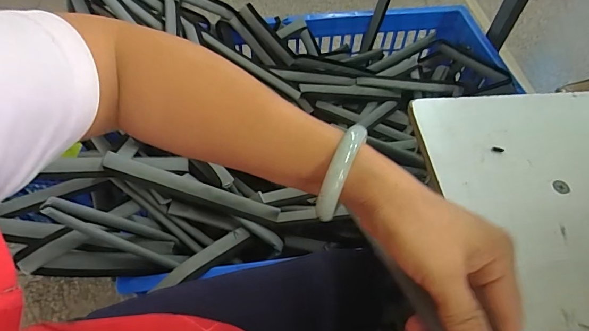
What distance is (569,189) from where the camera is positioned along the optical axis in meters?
0.372

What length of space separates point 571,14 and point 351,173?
2.060 metres

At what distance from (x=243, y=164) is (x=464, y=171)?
8.78 inches

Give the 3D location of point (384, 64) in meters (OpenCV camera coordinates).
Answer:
(0.239, -0.269, 1.035)

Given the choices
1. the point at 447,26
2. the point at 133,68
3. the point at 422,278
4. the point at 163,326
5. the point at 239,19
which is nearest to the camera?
the point at 422,278

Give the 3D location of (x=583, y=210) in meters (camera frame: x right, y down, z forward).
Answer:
(0.267, 0.042, 0.360)

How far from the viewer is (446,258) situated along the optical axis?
0.219 metres

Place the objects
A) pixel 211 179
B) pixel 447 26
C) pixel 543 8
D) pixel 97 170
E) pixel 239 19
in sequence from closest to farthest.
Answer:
pixel 97 170
pixel 211 179
pixel 239 19
pixel 447 26
pixel 543 8

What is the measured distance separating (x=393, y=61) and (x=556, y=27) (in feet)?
3.700

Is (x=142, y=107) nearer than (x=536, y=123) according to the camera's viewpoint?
Yes

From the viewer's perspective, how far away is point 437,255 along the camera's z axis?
0.720 feet

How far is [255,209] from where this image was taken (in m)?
0.645

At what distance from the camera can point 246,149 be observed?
0.279 m

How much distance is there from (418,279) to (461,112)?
25.3 cm

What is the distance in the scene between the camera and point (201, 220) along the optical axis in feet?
2.121

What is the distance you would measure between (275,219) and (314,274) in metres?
0.184

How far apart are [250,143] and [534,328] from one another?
0.255 m

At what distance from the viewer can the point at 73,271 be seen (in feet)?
1.681

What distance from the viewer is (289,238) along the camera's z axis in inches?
26.83

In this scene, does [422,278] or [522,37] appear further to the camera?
[522,37]

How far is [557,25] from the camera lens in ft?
5.584

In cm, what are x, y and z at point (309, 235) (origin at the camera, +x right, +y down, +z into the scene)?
(2.6, 12.4, 69.0)
